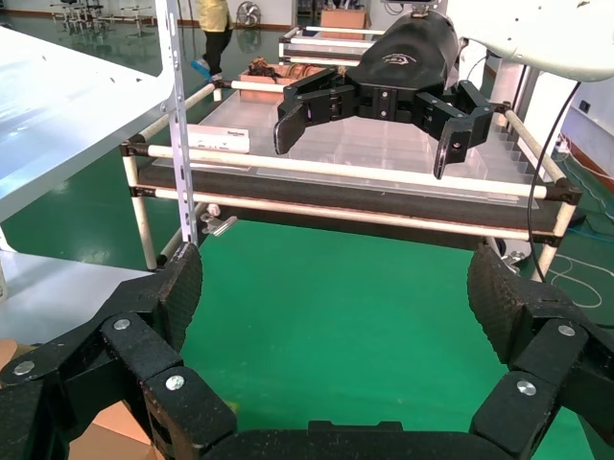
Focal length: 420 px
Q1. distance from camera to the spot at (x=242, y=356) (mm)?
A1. 588 millimetres.

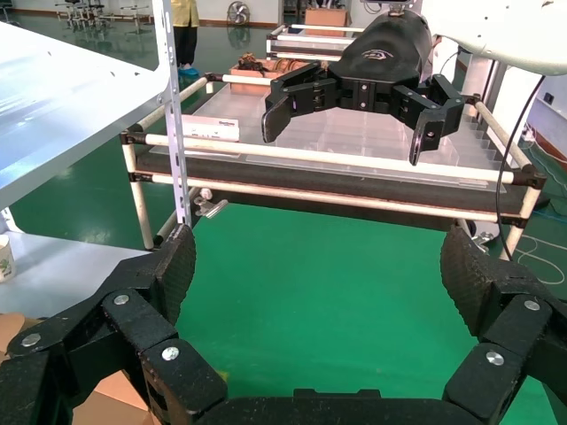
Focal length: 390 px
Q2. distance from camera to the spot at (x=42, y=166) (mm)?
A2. 414 millimetres.

